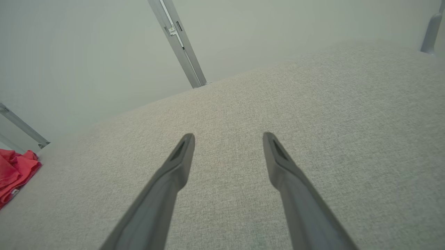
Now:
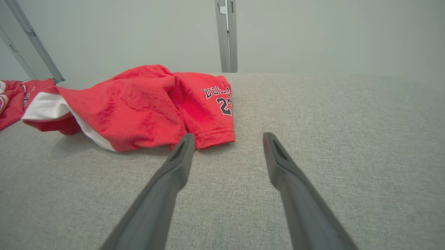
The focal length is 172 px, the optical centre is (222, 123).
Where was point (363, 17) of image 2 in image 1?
out of view
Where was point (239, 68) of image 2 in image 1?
[207, 79]
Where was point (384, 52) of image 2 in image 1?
[333, 19]
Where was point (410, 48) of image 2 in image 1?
[356, 7]
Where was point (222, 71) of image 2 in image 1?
[193, 87]
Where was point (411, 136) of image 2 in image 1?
[359, 99]
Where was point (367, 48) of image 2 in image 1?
[316, 20]
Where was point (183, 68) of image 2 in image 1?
[155, 95]
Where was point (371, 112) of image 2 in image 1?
[319, 88]
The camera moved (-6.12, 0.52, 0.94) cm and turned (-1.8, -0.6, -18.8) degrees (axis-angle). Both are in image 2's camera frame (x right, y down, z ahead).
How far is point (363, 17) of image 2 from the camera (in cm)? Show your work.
In image 1: out of view, so can't triangulate
Depth ≈ 55.4 cm
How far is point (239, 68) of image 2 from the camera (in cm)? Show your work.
In image 1: (207, 79)
Lens distortion: small
Without the rotation = (207, 79) rotated by (1.8, 0.6, 18.8) degrees = (225, 71)
Disparity in x = 225 − 239 = -14 px
Pixels from centre = 225 − 222 = 3 px
Depth = (focal length × move right − pixels from centre × move ahead) ÷ disparity = (172 × (-6.12) − 3 × 0.94) ÷ (-14) = (-1052.64 − 2.82) ÷ (-14) = -1055.46 ÷ (-14) = 75.4 cm
